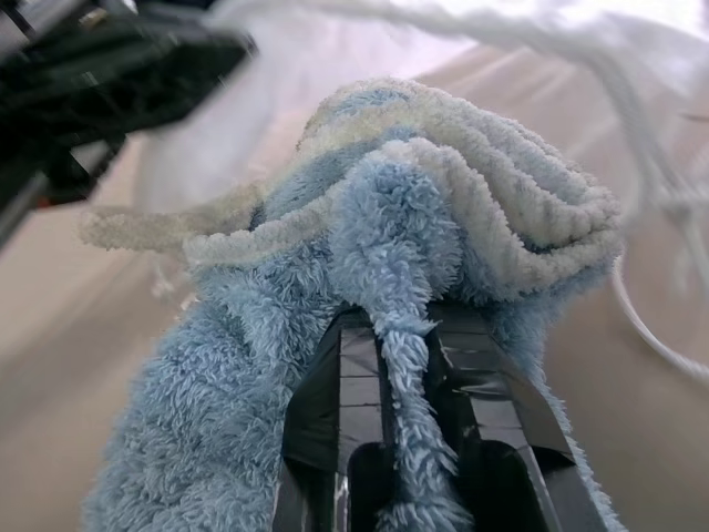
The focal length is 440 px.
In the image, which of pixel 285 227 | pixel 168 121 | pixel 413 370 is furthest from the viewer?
pixel 168 121

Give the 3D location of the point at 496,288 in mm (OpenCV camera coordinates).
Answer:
(26, 4, 78)

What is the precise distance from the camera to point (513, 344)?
78 millimetres

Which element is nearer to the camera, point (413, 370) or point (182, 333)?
point (413, 370)

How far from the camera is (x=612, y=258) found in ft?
0.284

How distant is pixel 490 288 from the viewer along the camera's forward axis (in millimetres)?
78

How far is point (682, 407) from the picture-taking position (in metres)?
0.104

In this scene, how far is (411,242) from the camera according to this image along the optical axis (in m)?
0.072

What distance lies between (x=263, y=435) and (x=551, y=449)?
0.050 metres

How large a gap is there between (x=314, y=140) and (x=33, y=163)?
8.8cm

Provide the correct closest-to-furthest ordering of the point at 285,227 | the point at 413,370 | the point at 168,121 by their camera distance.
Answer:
the point at 413,370 < the point at 285,227 < the point at 168,121

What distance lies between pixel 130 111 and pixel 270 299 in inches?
2.80

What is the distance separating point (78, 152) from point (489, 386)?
0.133 m

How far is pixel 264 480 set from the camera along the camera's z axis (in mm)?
79

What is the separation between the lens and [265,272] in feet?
0.298

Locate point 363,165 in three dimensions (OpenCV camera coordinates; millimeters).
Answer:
(2, -18, 77)

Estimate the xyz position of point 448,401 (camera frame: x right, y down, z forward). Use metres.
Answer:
(0.014, 0.019, 0.061)

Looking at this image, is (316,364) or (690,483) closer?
(316,364)

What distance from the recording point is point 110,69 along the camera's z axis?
108 mm

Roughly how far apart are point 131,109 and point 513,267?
0.105 m

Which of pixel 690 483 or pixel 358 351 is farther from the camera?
pixel 690 483

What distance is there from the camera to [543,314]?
8.1cm

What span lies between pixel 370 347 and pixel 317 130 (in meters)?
0.061
